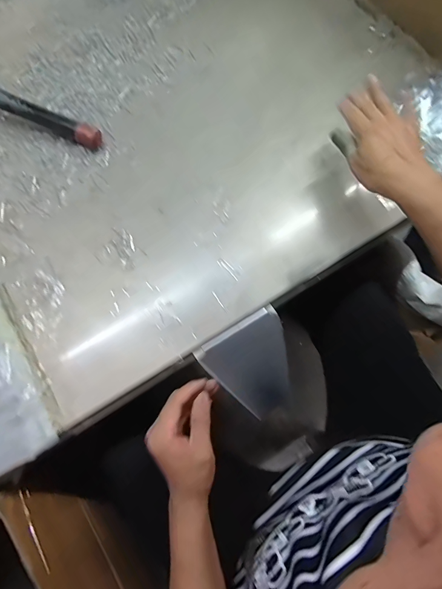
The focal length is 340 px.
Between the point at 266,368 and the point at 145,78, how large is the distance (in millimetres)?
489

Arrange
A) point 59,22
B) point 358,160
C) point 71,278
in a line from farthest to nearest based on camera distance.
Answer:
1. point 59,22
2. point 71,278
3. point 358,160

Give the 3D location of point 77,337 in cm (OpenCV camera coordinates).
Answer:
(-17.9, 5.4, 42.9)

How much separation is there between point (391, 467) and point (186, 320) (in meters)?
0.27

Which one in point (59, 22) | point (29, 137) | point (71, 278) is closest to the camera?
point (71, 278)

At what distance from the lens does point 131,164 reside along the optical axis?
50.2 cm

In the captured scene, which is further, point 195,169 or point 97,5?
point 97,5

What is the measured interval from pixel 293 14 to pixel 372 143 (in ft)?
1.22

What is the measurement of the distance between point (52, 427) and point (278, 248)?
1.164ft

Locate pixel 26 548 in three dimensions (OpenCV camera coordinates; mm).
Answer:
(-219, 287, 389)

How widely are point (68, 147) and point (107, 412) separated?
0.38 m

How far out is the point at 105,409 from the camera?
413 mm

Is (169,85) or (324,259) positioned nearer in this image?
(324,259)

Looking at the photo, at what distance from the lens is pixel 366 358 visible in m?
0.62

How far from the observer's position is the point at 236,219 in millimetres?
474

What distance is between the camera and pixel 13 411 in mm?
412

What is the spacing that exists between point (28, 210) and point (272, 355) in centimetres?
39.6

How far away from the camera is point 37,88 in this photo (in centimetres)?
54.9

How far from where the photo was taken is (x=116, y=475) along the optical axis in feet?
2.14

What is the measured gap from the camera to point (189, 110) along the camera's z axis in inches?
20.62

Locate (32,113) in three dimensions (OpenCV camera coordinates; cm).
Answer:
(-26.9, -25.8, 49.2)

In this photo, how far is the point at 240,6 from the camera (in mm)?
600

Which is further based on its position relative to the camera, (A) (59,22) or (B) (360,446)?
(A) (59,22)
